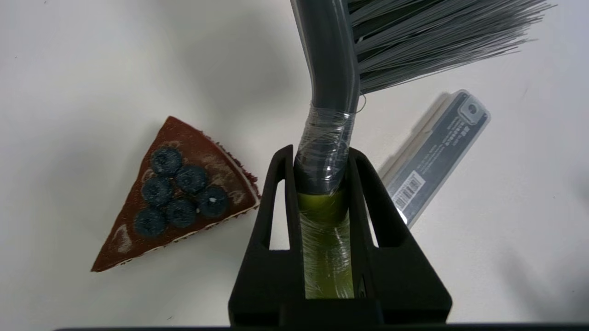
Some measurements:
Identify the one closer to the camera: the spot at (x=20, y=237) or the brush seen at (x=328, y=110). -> The brush seen at (x=328, y=110).
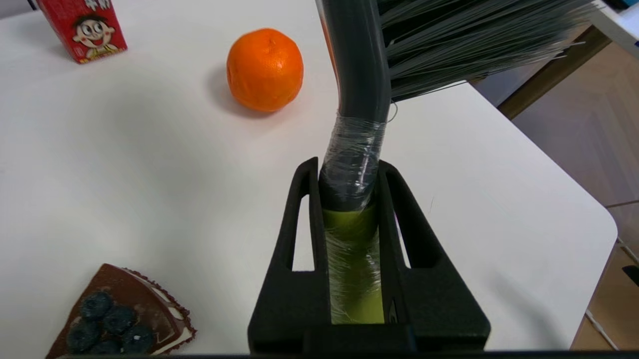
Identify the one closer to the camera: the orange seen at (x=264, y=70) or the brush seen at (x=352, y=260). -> The brush.
